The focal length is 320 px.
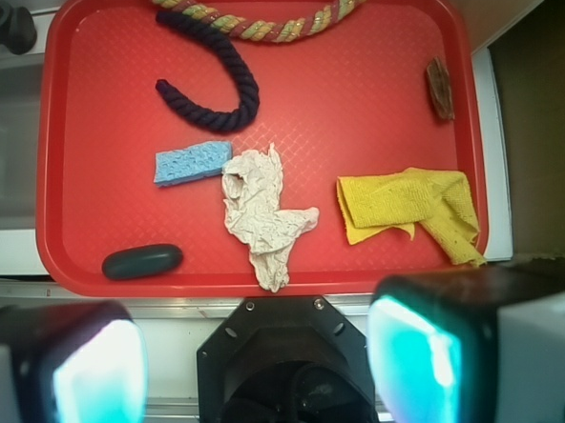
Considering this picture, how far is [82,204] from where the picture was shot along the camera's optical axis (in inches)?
11.51

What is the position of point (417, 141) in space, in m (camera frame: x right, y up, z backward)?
(0.139, 0.072, -0.328)

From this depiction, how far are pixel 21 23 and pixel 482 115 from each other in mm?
501

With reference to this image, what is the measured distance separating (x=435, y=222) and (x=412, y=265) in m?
0.05

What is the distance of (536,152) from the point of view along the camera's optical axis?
0.995 ft

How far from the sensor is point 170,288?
0.28 metres

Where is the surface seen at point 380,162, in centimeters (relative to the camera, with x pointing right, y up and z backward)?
(9.9, 4.9, -32.2)

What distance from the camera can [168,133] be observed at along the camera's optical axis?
30.5 cm

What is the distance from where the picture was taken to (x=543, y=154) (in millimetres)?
296

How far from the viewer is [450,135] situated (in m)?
0.33

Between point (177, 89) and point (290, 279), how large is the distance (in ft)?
0.72

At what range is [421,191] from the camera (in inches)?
12.10

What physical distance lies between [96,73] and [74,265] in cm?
19.7

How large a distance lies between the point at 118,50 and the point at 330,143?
0.24 meters

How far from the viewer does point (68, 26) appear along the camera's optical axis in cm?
29.7

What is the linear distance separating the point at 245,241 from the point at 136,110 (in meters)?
0.17

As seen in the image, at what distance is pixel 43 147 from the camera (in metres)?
0.28

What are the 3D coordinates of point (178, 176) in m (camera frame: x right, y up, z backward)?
(-0.097, 0.033, -0.290)
